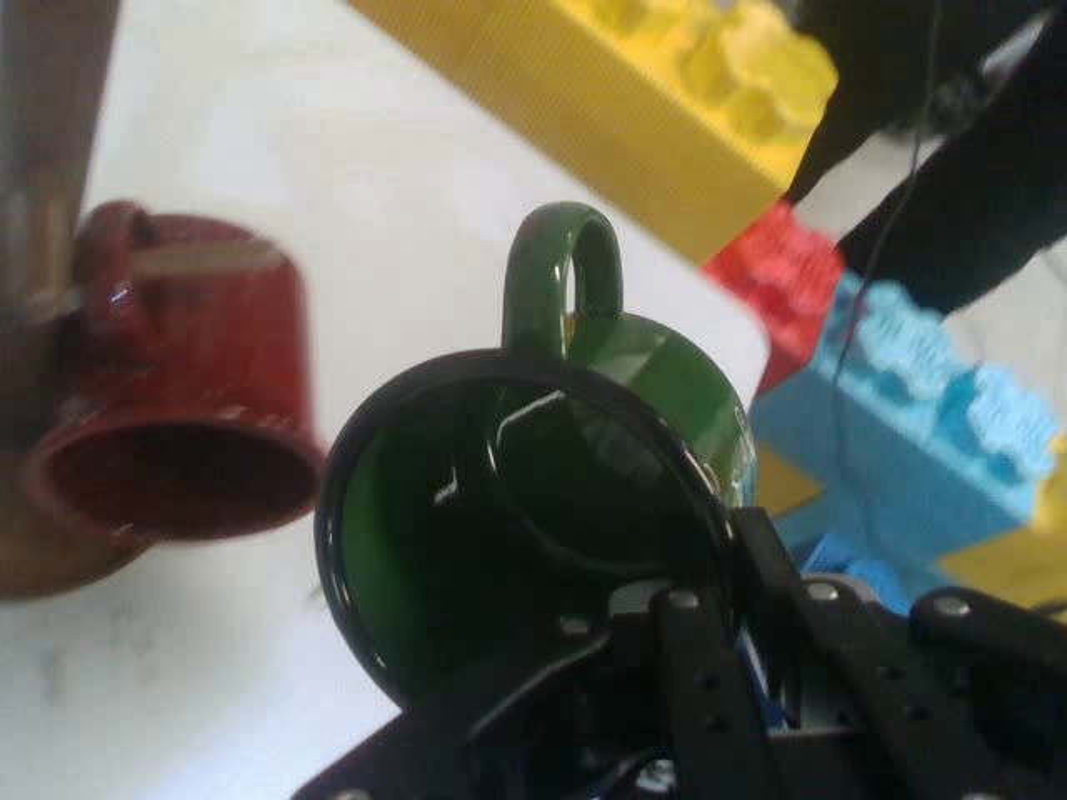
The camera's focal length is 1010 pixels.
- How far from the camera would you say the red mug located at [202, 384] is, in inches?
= 12.3
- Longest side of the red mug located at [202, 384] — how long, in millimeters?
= 118
